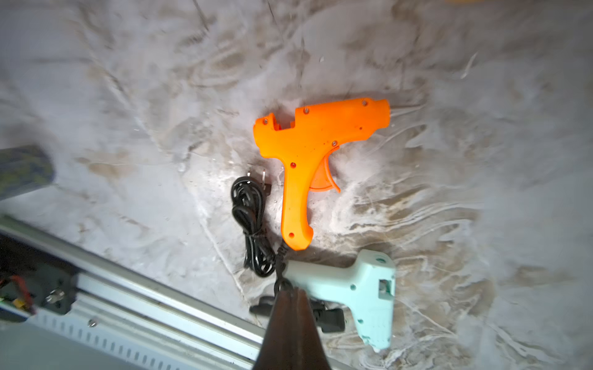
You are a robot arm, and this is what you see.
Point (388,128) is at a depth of 172mm.
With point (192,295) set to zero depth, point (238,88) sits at -69mm.
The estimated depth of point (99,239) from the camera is 225mm.
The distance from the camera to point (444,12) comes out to 147mm.
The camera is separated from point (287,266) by 195mm.
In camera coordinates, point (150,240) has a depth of 221mm.
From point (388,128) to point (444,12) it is 80mm.
